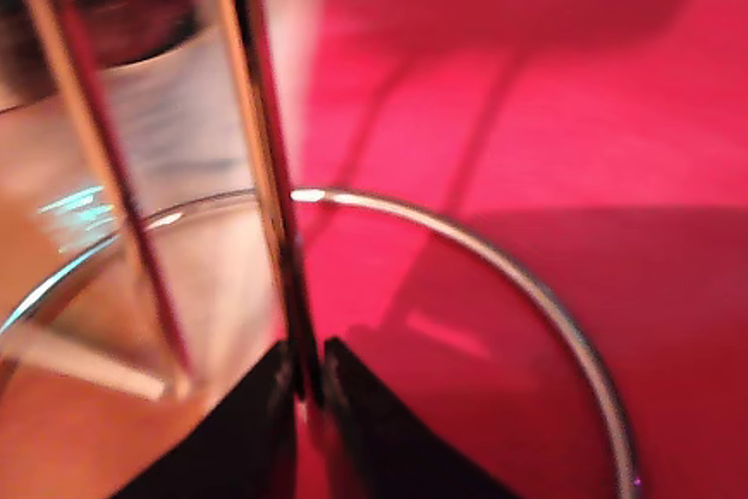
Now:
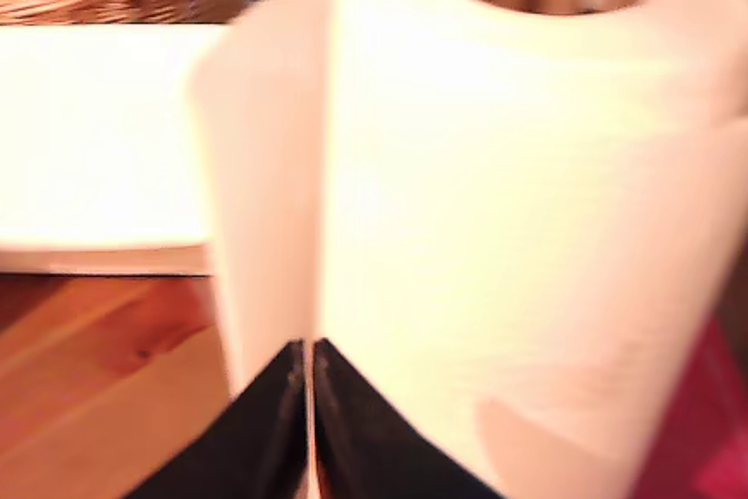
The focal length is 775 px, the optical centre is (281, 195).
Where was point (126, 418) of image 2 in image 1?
out of view
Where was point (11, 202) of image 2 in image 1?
out of view
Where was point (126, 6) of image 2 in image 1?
out of view
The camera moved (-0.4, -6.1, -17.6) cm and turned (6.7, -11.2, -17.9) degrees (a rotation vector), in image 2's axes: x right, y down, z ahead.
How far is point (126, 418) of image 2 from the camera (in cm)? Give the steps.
Same point in image 1: out of view, so can't triangulate
Estimated depth ≈ 36.9 cm
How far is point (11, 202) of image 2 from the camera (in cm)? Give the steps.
Same point in image 1: out of view, so can't triangulate
Estimated depth ≈ 40.5 cm
